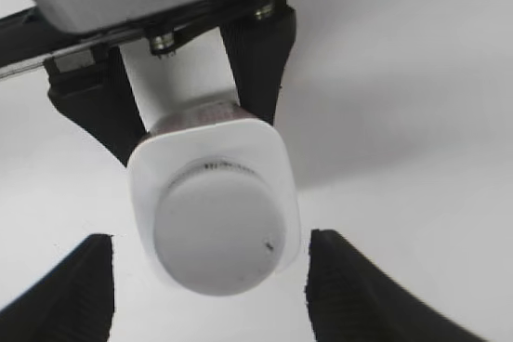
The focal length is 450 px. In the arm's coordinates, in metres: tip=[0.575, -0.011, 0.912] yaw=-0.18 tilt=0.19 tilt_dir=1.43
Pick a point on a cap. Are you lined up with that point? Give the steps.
Cap: at (216, 230)
Spot straight below the gripper: (213, 251)
Offset right in the picture ≈ 0.001 m
Offset up in the picture ≈ 0.006 m
Picture right, in the arm's axes = (cos(yaw), sin(yaw)) = (cos(-0.18), sin(-0.18)) = (0.984, -0.179)
Picture up, in the arm's axes = (-sin(yaw), cos(yaw)) = (0.179, 0.984)
Move = offset right · picture right + offset up · picture up = 0.001 · (0.984, -0.179) + 0.006 · (0.179, 0.984) = (0.002, 0.006) m
Target = tip + move = (0.575, -0.011) + (0.002, 0.006) = (0.577, -0.005) m
Distance to move = √(0.002² + 0.006²) = 0.006 m
Lined up (within 0.02 m)? 0.006 < 0.02, so yes
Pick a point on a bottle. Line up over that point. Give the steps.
Bottle: at (276, 164)
Spot straight below the gripper: (213, 251)
Offset right in the picture ≈ 0.022 m
Offset up in the picture ≈ 0.019 m
Picture right, in the arm's axes = (cos(yaw), sin(yaw)) = (cos(-0.18), sin(-0.18)) = (0.984, -0.179)
Picture up, in the arm's axes = (-sin(yaw), cos(yaw)) = (0.179, 0.984)
Move = offset right · picture right + offset up · picture up = 0.022 · (0.984, -0.179) + 0.019 · (0.179, 0.984) = (0.025, 0.015) m
Target = tip + move = (0.575, -0.011) + (0.025, 0.015) = (0.600, 0.004) m
Distance to move = √(0.025² + 0.015²) = 0.029 m
Lined up to begin with (within 0.02 m)? 0.029 ≥ 0.02, so no
